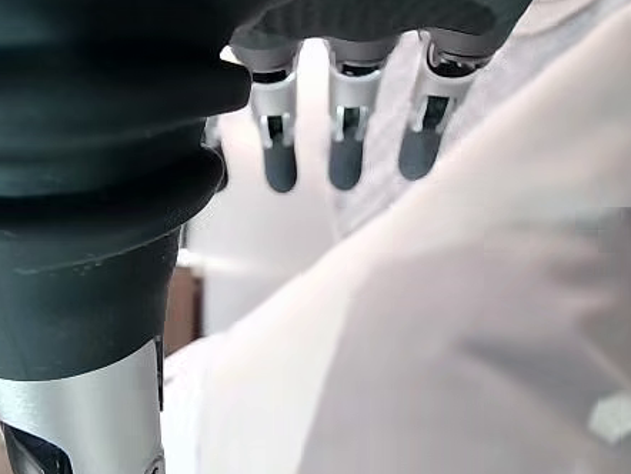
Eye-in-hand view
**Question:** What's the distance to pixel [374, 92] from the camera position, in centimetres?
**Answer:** Roughly 16.7 cm.

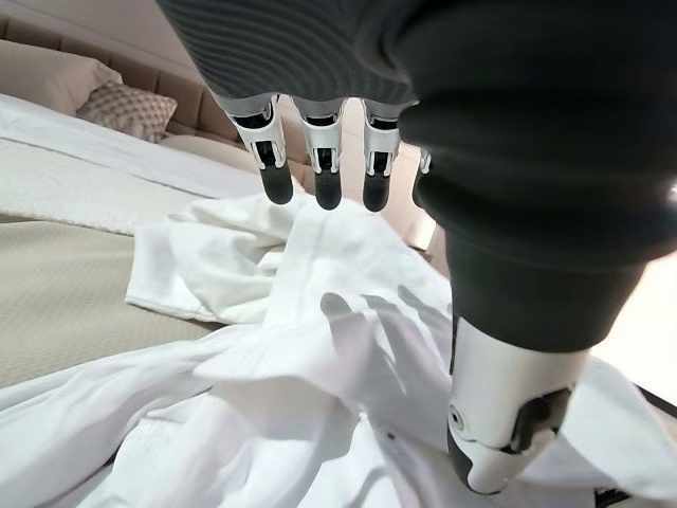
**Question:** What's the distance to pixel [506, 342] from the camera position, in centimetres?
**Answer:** Roughly 6.6 cm.

